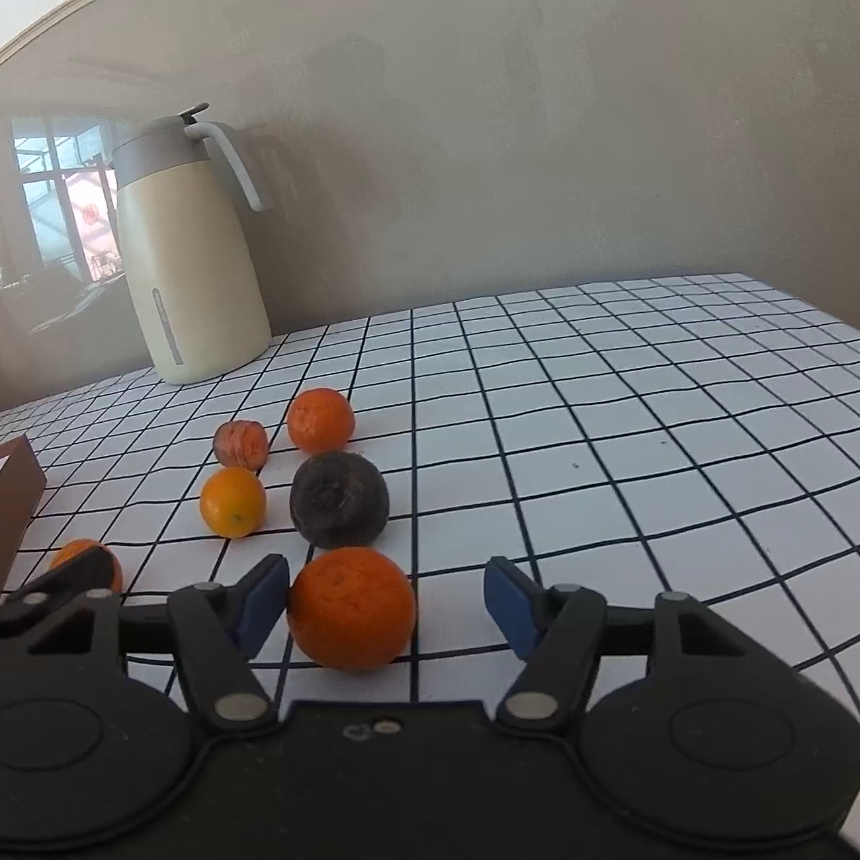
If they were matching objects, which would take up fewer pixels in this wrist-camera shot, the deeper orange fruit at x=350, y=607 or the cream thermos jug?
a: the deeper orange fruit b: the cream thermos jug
b

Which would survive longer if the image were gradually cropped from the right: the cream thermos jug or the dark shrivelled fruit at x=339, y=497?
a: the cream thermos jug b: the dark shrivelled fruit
a

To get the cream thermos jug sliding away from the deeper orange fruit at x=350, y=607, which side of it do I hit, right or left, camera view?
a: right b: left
a

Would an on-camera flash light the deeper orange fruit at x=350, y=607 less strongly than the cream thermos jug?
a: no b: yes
a

